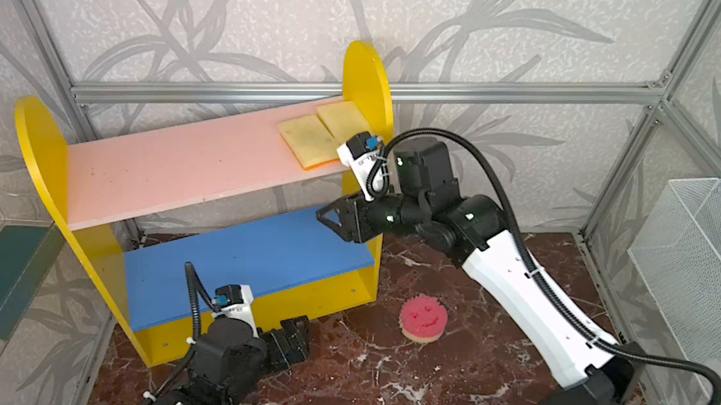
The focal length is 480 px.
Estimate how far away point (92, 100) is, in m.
0.959
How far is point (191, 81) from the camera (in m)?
0.967
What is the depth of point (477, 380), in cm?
97.3
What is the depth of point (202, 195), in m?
0.723
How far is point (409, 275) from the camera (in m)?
1.150
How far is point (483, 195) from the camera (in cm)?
58.7
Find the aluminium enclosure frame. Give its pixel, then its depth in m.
(153, 93), 0.954 m
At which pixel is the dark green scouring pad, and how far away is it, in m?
(7, 282), 0.652 m
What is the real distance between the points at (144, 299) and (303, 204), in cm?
46.3
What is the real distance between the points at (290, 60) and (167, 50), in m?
0.236
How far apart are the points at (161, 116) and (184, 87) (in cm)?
10.1
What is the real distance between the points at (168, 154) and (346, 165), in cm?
31.6
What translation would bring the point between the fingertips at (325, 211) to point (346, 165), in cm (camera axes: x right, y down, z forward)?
3.2, -5.4, -7.9
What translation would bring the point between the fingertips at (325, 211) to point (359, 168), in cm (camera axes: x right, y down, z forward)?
5.0, -5.0, -8.5
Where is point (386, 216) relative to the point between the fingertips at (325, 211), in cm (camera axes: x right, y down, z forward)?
8.7, 2.0, -10.0
